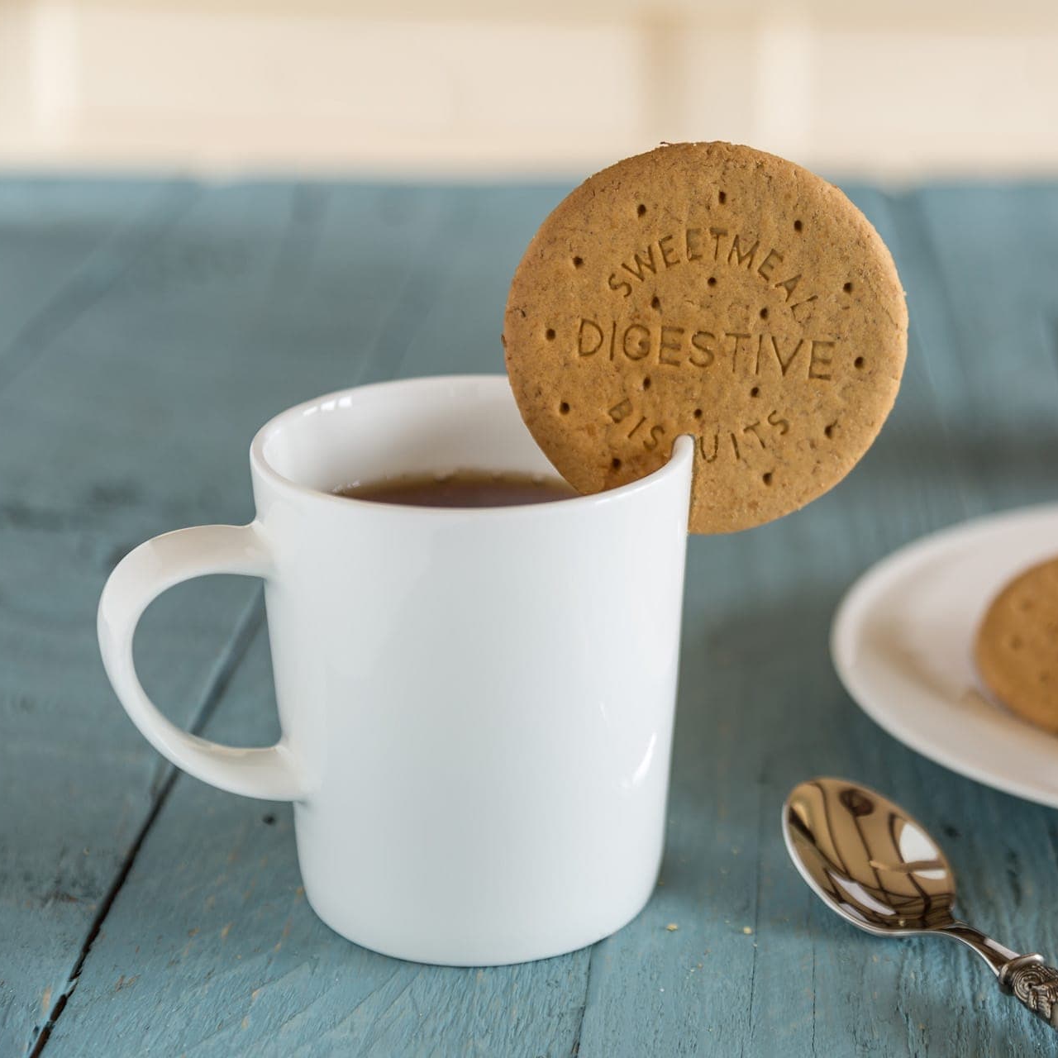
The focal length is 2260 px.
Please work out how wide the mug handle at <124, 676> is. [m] approx. 0.032 metres
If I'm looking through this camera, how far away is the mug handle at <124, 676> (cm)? approx. 38.4 centimetres
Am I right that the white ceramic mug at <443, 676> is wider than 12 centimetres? no
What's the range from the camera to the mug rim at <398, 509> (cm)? approx. 36.6 centimetres
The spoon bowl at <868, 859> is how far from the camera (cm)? approx. 42.5 centimetres
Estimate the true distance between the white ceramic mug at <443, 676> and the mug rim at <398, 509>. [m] approx. 0.031 metres
